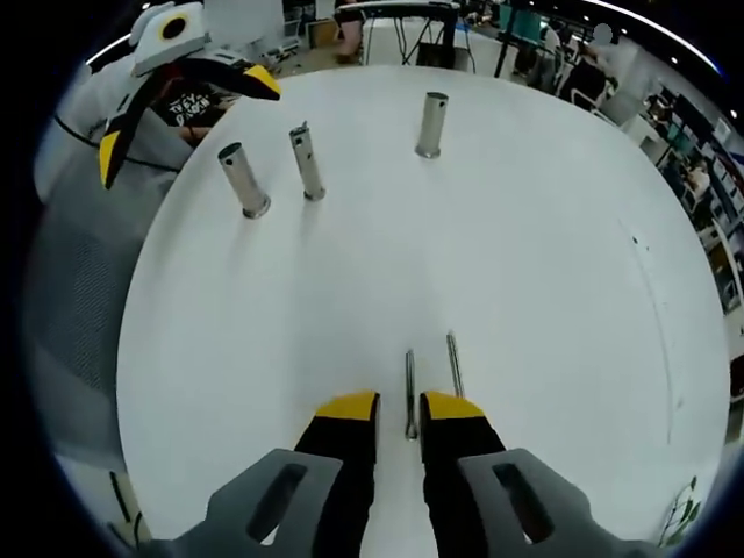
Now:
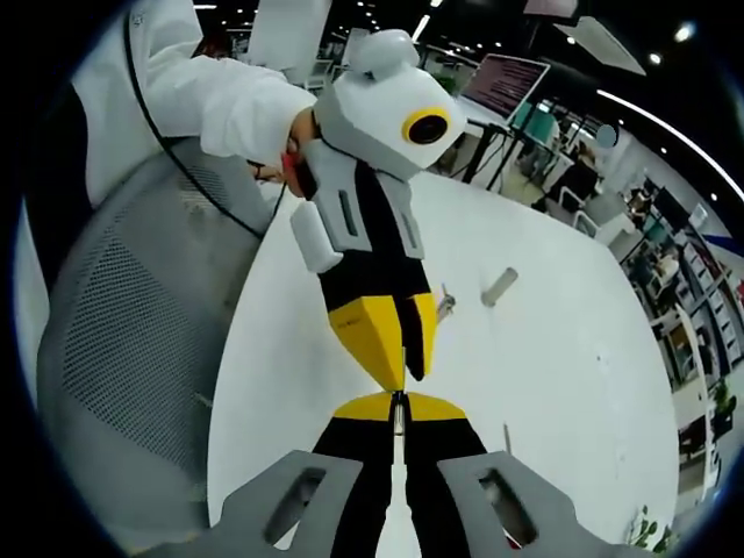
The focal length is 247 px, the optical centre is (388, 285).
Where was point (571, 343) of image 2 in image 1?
[588, 210]
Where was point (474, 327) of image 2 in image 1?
[399, 181]
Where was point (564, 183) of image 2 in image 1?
[572, 85]
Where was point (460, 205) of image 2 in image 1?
[409, 80]
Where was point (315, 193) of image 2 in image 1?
moved
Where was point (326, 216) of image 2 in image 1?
moved
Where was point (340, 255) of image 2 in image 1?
moved
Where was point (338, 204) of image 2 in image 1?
moved
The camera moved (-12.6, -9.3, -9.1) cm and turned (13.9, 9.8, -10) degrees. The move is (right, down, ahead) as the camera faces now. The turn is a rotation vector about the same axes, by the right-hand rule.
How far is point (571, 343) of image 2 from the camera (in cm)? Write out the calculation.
Match in image 1: (588, 210)
Lens distortion: too large to triangulate
Estimated depth ≈ 33.4 cm
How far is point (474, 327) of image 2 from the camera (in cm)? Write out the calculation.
Match in image 1: (399, 181)
Lens distortion: small
Corrected for the turn = (399, 181) rotated by (-13.9, -9.8, 10) degrees = (369, 246)
Shift in x = 369 - 474 = -105 px
Pixels from centre = 369 - 388 = -19 px
Depth = (focal length × move right - pixels from centre × move ahead) / shift = (247 × (-12.6) - (-19) × (-9.1)) / (-105) = (-3112.2 - 172.9) / (-105) = -3285.1 / (-105) = 31.3 cm
